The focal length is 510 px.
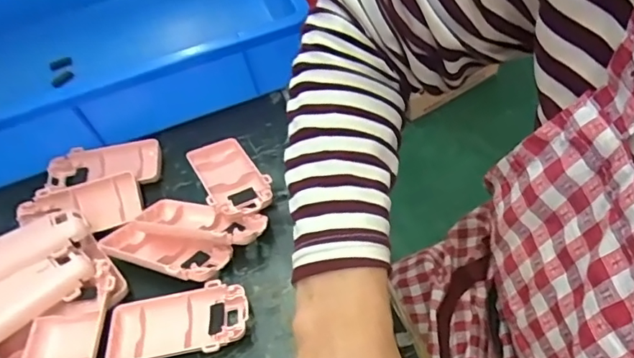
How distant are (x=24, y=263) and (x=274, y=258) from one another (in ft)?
0.57

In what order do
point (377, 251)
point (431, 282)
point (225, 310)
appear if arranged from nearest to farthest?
point (377, 251)
point (225, 310)
point (431, 282)

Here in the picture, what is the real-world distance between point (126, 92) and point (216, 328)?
0.22 meters

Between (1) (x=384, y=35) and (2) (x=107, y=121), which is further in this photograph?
(2) (x=107, y=121)

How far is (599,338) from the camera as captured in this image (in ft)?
0.62

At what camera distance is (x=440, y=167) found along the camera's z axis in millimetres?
1443

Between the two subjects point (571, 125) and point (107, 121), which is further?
point (107, 121)

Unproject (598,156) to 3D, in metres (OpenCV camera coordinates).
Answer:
(0.117, -0.009, 0.199)

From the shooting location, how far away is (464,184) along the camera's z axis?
1.50m

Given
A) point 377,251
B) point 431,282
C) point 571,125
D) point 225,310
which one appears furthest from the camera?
point 431,282

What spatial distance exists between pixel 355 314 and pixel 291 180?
89mm

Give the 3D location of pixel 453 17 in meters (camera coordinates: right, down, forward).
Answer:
(0.074, -0.086, 0.272)

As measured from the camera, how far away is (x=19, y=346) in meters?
0.38

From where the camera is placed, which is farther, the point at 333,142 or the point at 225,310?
the point at 225,310

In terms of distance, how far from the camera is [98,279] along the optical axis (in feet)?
1.30

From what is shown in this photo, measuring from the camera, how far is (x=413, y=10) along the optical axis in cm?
27.9

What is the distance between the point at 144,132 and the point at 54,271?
0.17 m

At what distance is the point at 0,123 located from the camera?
0.45 metres

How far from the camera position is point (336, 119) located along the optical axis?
0.29m

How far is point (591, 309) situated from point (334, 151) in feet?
0.51

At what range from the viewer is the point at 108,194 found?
463mm

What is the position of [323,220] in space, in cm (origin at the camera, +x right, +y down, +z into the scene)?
(0.4, 2.3, 27.3)

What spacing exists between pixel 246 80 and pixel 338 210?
26.8cm
